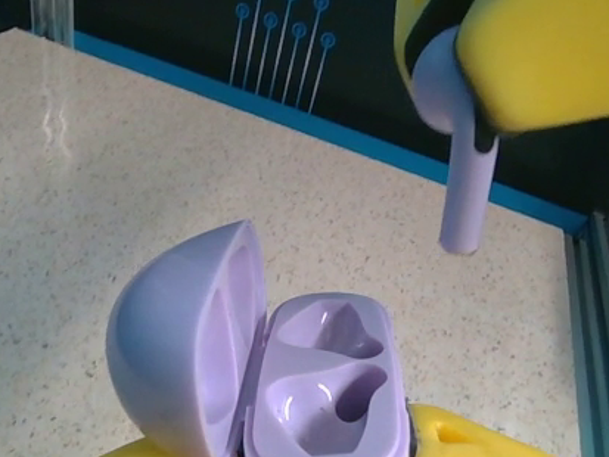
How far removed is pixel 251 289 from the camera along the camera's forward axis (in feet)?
0.306

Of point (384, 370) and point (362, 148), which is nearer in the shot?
point (384, 370)

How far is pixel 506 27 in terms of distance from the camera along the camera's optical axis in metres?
0.069

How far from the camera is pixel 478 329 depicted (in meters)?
0.469

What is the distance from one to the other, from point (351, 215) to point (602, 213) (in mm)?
331

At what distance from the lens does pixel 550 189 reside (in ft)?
2.226

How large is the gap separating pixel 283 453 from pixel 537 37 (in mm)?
58

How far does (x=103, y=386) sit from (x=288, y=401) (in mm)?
314

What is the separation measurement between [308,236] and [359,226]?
0.187 feet

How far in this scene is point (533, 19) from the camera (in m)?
0.068

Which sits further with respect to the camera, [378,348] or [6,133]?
[6,133]

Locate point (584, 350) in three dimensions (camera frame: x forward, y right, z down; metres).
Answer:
(0.484, 0.241, 0.105)

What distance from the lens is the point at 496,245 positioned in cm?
57.2

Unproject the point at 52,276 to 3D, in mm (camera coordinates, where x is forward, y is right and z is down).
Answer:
(417, -181, 35)

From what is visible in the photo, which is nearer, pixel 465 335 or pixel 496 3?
pixel 496 3

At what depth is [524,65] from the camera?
0.071 m

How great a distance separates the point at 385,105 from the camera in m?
0.695
